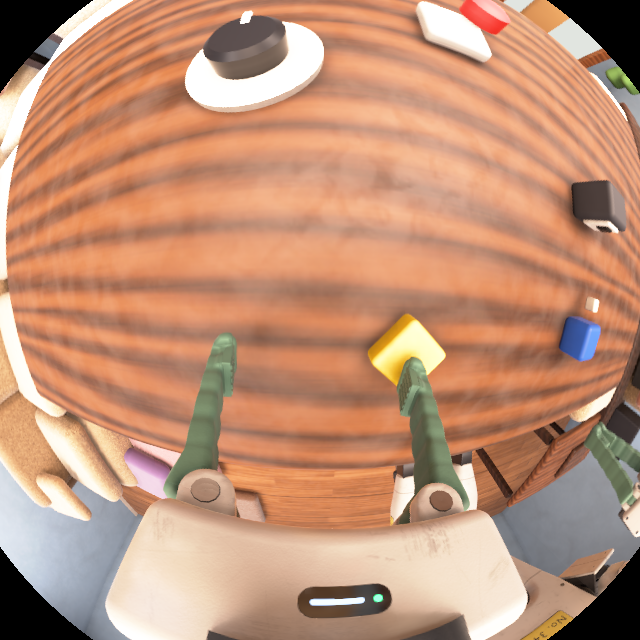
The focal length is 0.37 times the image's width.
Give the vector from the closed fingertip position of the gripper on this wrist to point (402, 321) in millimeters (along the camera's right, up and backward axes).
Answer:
(66, 32, -8)

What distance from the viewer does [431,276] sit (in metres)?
0.183

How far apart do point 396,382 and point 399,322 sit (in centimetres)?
5.0

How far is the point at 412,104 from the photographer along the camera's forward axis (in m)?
0.135

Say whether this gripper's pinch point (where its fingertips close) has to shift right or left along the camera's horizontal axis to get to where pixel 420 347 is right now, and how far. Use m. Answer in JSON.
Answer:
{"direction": "right", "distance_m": 0.079}

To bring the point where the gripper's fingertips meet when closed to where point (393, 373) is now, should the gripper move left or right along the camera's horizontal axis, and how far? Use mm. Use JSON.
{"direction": "right", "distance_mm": 59}

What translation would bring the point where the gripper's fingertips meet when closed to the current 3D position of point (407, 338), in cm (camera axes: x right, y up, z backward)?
(6.6, 1.9, 0.2)

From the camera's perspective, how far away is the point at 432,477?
0.233 feet

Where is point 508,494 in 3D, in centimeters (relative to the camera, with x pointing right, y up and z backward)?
(118.0, -109.3, -84.6)

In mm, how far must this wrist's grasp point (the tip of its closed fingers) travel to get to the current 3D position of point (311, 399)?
60

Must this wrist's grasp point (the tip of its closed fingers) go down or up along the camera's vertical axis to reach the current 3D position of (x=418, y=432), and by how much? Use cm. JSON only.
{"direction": "down", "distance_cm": 2.6}

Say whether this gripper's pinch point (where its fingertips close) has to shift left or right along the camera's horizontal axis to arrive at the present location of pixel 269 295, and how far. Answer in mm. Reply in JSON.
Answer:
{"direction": "left", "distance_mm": 41}

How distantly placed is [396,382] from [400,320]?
2.02 inches

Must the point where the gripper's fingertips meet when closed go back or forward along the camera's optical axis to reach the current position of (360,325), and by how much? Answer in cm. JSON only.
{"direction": "forward", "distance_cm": 2.1}

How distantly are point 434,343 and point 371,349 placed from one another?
5.3 cm

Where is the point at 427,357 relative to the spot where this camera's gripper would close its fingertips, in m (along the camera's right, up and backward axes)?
(0.087, 0.003, -0.003)

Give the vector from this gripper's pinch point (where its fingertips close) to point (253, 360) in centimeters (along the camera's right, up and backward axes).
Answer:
(-6.0, -0.3, -3.0)

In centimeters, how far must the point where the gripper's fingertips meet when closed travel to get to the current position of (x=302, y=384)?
4.8

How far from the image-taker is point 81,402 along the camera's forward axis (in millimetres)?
230

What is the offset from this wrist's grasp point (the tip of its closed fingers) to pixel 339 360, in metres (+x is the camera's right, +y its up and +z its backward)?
(0.017, -0.002, -0.030)
